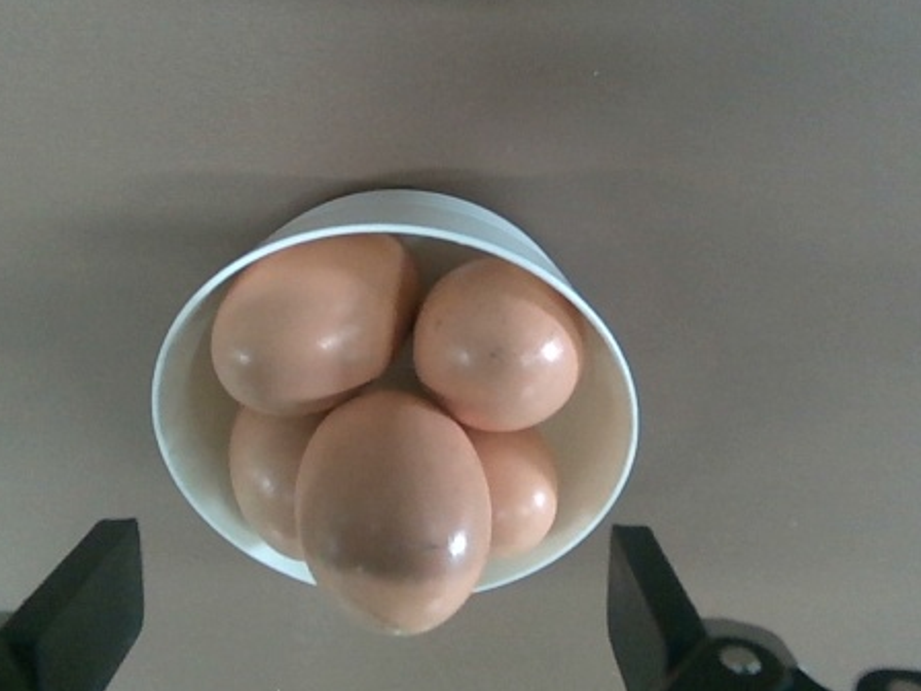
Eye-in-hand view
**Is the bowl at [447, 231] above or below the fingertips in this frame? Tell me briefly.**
In the frame, the bowl at [447, 231] is above the fingertips.

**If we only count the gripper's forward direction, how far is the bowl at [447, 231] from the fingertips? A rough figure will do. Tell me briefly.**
16 millimeters more.

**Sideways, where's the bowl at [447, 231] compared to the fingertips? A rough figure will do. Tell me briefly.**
About 13 millimeters to the right, I think.

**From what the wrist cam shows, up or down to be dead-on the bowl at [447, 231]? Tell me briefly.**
Up from the camera's view.

